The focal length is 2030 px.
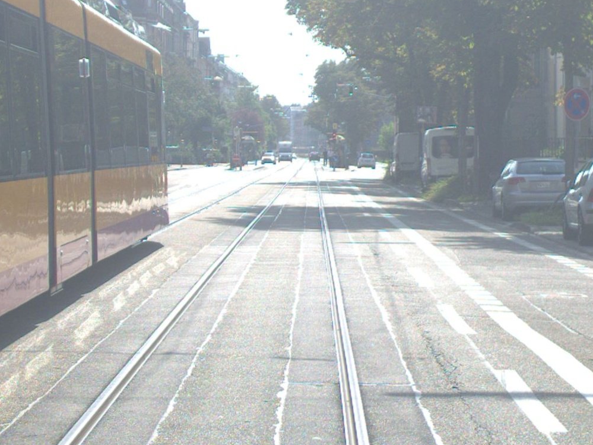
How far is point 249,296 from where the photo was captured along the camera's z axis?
20.0m

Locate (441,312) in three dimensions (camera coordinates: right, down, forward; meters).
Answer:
(1.34, 0.83, 18.93)

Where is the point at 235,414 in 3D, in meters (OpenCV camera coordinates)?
(-0.34, 1.08, 11.47)

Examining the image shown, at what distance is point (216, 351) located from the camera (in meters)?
15.0

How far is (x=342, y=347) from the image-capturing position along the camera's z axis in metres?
15.2

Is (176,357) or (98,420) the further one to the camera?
(176,357)

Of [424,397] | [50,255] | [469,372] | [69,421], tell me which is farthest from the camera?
[50,255]

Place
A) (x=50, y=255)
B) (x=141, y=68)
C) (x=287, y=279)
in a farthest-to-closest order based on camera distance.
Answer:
(x=141, y=68) > (x=287, y=279) > (x=50, y=255)

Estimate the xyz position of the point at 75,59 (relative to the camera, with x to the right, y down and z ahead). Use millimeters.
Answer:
(-1975, -1447, 18160)

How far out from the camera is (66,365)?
45.2 ft

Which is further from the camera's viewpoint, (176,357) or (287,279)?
(287,279)

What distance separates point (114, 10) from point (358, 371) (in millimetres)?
9047

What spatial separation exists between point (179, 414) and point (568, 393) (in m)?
2.62

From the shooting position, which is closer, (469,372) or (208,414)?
(208,414)

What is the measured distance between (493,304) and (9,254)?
7156mm

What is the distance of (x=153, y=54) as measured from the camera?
25999 millimetres

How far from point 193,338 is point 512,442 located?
567 centimetres

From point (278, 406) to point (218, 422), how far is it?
82cm

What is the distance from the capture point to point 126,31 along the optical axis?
22.8 metres

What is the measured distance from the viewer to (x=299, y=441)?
34.3 ft

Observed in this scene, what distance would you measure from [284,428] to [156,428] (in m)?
0.68

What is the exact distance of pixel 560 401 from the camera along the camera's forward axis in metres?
12.1

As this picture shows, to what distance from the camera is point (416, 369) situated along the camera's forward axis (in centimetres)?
1354
